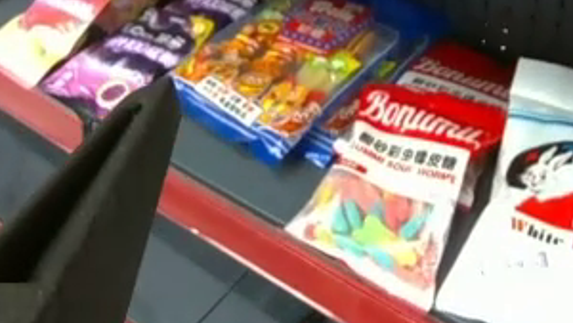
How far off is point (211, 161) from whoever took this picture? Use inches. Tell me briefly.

Relative to the camera, point (211, 161) sits at a depth of 22.2 in.

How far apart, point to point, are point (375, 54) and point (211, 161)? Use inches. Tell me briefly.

Going straight from point (375, 54) to point (211, 161) covers 7.2 in.

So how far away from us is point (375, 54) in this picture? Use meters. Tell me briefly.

Point (375, 54) appears at a camera distance of 0.592 m.

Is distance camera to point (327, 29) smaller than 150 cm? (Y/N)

Y

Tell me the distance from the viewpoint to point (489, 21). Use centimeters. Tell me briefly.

Point (489, 21) lies at roughly 60.9 cm from the camera.

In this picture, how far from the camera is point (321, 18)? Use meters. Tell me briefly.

The distance between the lens and point (321, 18) is 0.631 m.

